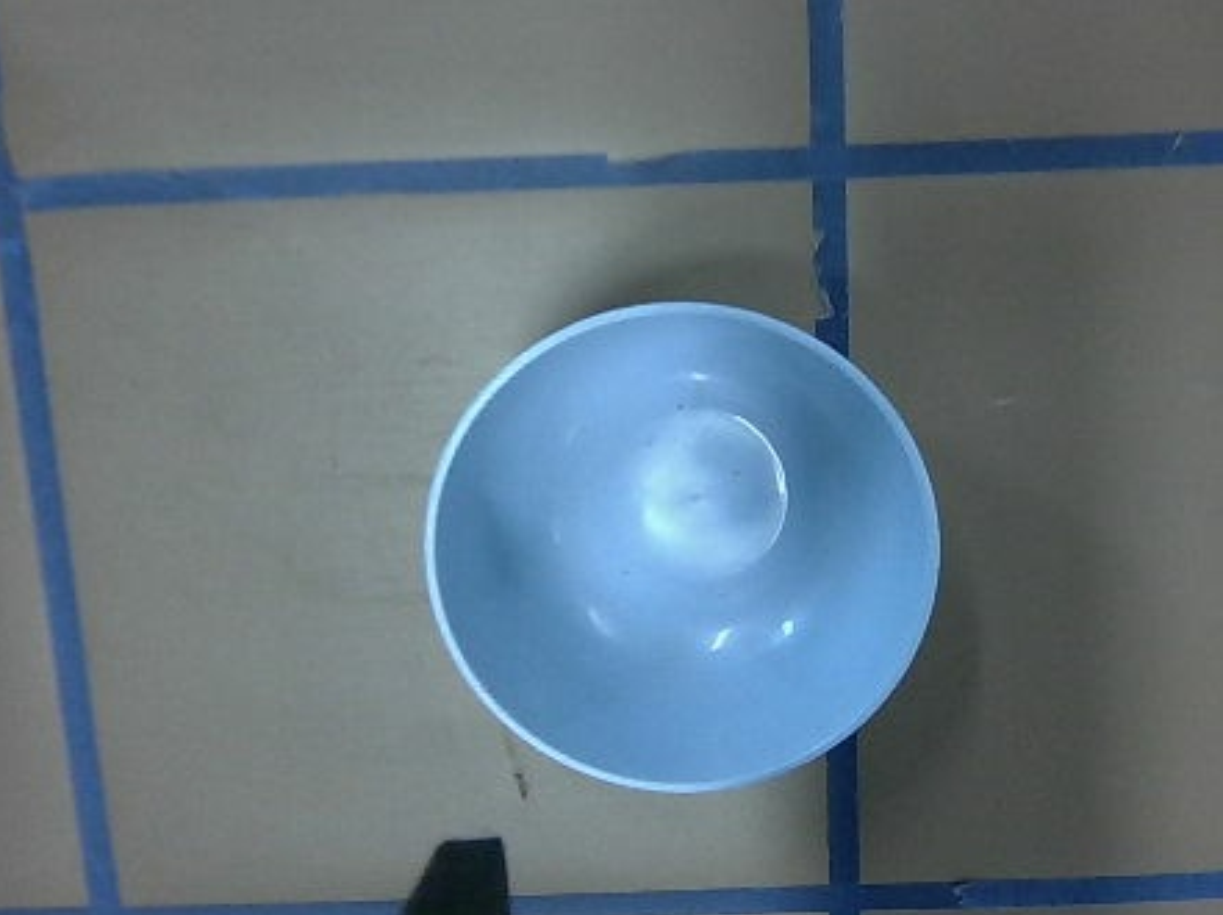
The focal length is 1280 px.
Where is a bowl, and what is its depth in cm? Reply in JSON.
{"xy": [683, 517], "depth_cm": 39.7}
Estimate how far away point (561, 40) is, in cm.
36.6
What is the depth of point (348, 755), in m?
0.416
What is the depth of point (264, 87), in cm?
36.9
